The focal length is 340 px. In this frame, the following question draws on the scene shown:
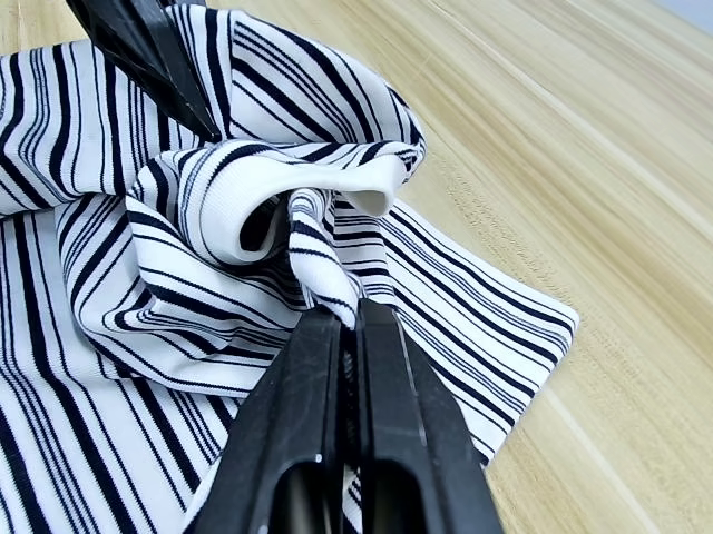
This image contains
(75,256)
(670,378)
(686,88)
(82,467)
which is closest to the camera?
(82,467)

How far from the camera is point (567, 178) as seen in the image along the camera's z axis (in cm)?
23.2

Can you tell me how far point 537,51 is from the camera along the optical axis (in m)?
0.35

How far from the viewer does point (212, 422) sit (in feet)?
0.37

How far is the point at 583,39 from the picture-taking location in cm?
40.1

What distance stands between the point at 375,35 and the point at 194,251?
30.9 cm

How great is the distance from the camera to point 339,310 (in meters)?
0.08

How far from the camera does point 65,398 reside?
0.11 meters

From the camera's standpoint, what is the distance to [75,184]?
134mm

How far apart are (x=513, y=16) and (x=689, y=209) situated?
31.8 centimetres

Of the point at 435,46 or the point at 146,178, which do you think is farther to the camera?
the point at 435,46

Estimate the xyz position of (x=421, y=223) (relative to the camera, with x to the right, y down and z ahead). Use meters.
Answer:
(0.036, -0.034, 0.181)

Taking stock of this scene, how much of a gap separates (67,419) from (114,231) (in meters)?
0.07

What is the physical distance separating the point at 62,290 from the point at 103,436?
0.192ft

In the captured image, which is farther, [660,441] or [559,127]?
[559,127]

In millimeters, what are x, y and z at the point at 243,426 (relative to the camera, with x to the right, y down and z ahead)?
(-19, 24, 58)

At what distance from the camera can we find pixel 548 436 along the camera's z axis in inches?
5.14

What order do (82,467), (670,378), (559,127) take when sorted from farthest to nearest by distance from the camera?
(559,127)
(670,378)
(82,467)

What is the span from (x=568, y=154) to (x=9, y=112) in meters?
0.32

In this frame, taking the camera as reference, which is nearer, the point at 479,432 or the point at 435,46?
the point at 479,432

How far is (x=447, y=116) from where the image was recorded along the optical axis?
250 millimetres

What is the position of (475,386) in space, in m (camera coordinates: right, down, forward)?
(0.048, 0.040, 0.136)
